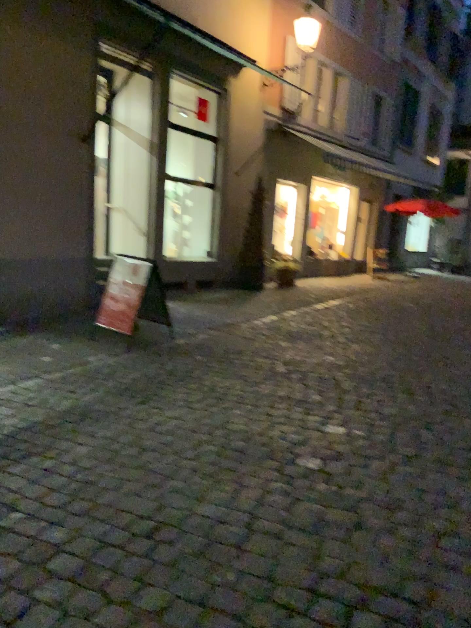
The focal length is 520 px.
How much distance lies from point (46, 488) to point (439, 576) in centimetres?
194

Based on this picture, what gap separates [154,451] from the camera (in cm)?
318

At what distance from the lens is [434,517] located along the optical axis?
241 cm

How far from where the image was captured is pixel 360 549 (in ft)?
7.12

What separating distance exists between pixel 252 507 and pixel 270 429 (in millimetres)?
1028

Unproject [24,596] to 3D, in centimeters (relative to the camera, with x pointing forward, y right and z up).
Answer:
(193, -78, -107)

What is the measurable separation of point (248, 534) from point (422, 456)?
51.4 inches

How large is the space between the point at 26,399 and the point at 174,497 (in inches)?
80.6

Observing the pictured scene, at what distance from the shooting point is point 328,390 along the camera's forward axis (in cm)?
435

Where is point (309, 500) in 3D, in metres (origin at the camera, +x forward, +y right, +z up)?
(2.58, 0.37, -0.96)

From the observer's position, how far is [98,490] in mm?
2717

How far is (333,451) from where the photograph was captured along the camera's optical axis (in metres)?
3.16

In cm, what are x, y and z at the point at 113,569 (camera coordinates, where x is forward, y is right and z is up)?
(209, -49, -105)

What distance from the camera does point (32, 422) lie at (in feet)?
12.1

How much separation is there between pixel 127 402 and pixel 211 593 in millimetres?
2294

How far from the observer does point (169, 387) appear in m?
4.43

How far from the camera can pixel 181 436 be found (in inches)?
134
